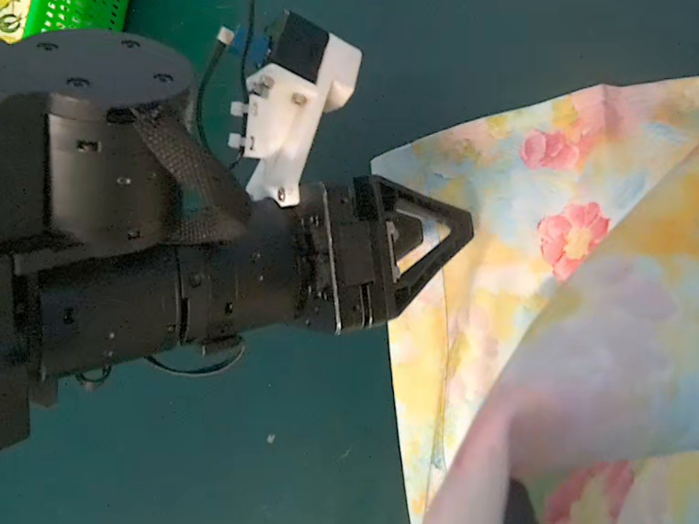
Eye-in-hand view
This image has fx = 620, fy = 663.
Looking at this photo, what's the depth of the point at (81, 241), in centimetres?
22.3 cm
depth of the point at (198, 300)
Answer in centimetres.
26.7 cm
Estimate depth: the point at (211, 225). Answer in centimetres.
25.3 cm
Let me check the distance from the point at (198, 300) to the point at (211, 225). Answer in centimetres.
3.2 cm
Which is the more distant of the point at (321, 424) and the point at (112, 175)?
the point at (321, 424)
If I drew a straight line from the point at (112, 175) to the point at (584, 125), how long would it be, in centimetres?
25.4 cm
